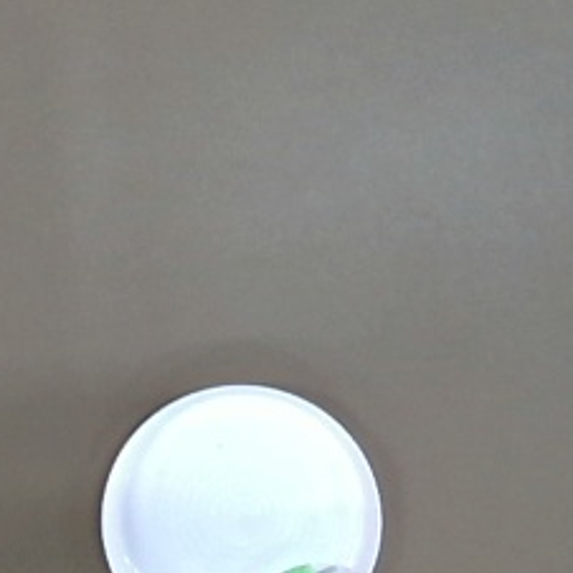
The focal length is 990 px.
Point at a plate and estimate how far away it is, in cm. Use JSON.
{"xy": [242, 485], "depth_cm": 65.8}
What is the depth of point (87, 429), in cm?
66.2
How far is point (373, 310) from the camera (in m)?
0.648
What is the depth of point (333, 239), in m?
0.644
